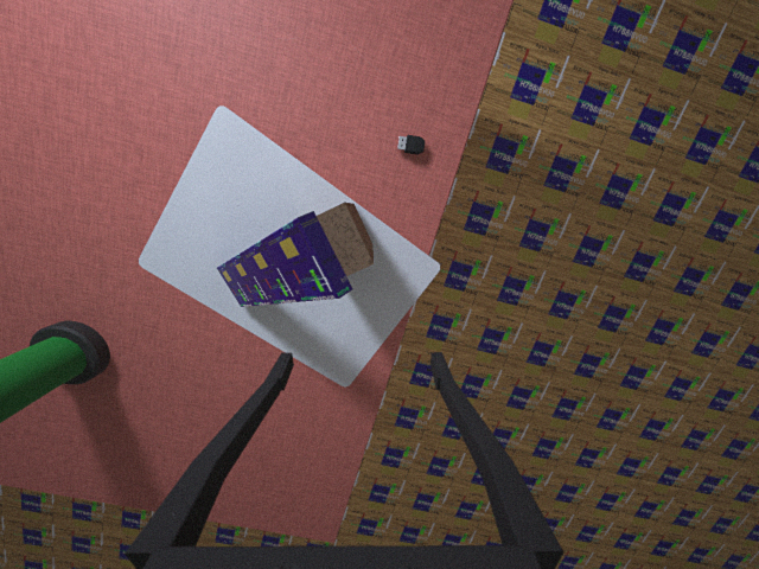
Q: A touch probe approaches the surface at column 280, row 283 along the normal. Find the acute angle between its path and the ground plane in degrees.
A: Approx. 43 deg
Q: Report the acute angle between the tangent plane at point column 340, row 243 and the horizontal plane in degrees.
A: Approx. 0 deg
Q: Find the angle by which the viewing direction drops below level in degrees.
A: Approx. 75 deg
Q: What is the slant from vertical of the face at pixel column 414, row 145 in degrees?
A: Approx. 88 deg
